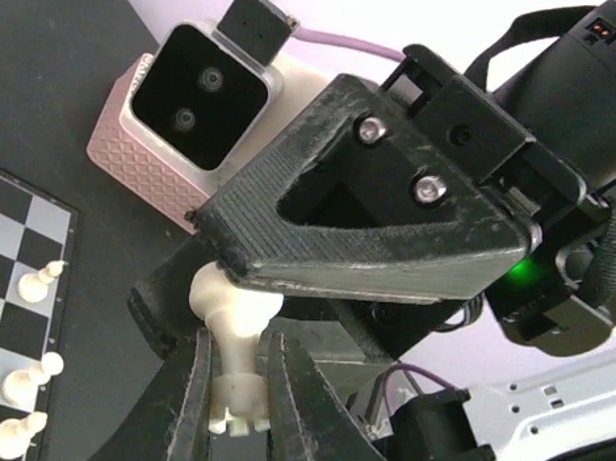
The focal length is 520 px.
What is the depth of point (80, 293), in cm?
39.0
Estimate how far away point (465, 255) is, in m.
0.11
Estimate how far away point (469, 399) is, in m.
0.43
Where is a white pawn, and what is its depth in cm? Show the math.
Location: (13, 436)
Edge pixels: (3, 421), (29, 441)
Apparent size = sqrt((29 - 3)^2 + (441 - 421)^2) = 33 px
True size ≈ 1.8 cm
Depth = focal length * true size / apparent size = 520 * 1.8 / 33 = 28.4 cm
